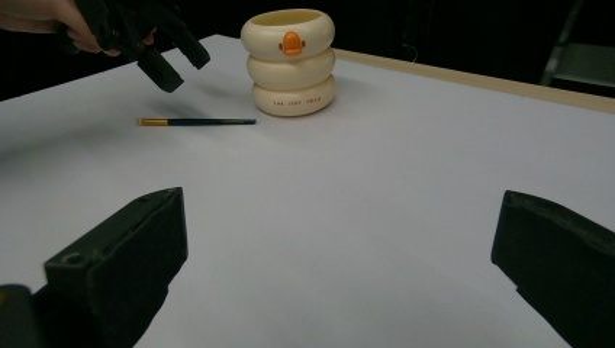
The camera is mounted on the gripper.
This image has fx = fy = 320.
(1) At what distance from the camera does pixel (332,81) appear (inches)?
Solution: The depth is 14.8 inches.
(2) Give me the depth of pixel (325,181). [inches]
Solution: That's 10.7 inches.
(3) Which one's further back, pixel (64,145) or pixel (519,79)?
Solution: Pixel (519,79) sits farther back.
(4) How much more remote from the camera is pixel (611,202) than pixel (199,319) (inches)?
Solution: About 1.7 inches further away.
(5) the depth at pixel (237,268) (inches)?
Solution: Depth: 8.3 inches.
